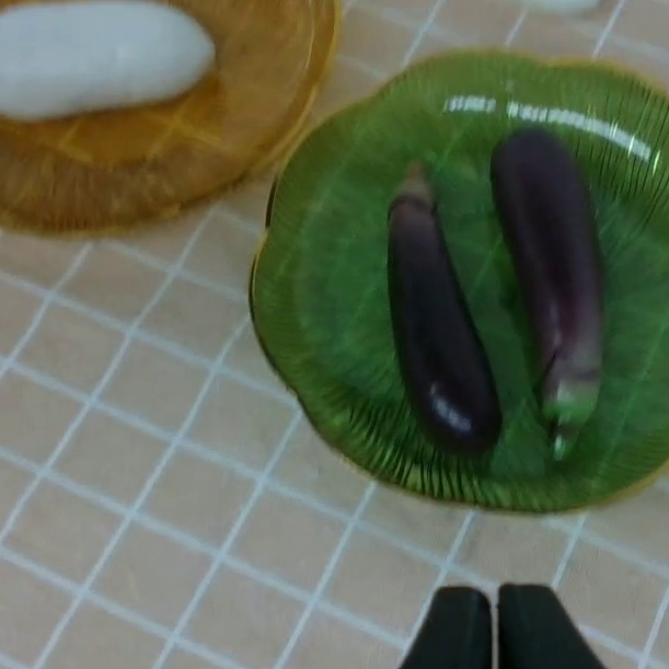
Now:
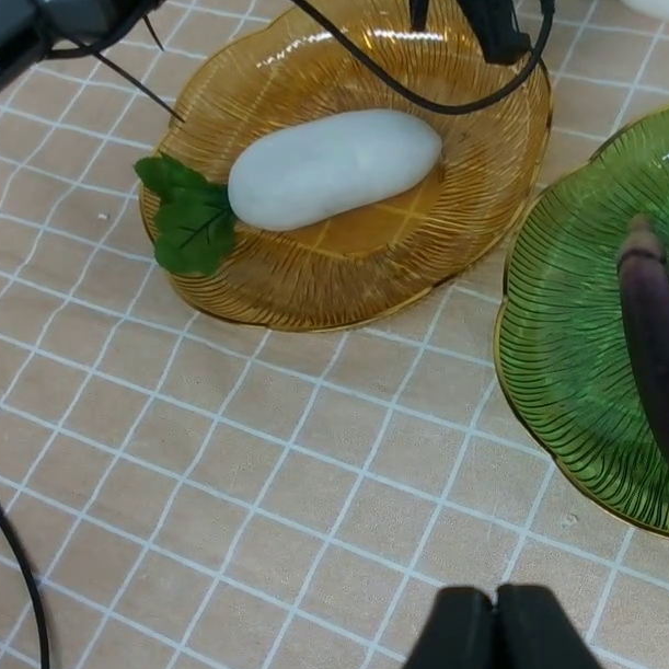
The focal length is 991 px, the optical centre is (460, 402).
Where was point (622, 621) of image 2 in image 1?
[355, 577]
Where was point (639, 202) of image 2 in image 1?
[417, 148]
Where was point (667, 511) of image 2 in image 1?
[409, 468]
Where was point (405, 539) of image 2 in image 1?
[131, 478]
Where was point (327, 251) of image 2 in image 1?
[74, 152]
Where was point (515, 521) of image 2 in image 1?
[254, 467]
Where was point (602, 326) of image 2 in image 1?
[366, 273]
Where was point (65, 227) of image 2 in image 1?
out of view
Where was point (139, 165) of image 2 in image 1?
out of view
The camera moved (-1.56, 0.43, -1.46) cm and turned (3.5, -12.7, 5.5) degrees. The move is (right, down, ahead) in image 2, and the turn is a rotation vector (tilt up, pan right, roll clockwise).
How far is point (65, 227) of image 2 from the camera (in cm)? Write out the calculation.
Match in image 1: out of view, so can't triangulate
Depth by eye ~ 65.8 cm
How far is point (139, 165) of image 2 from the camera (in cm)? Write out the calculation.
Match in image 1: out of view, so can't triangulate
Depth by eye ~ 58.7 cm
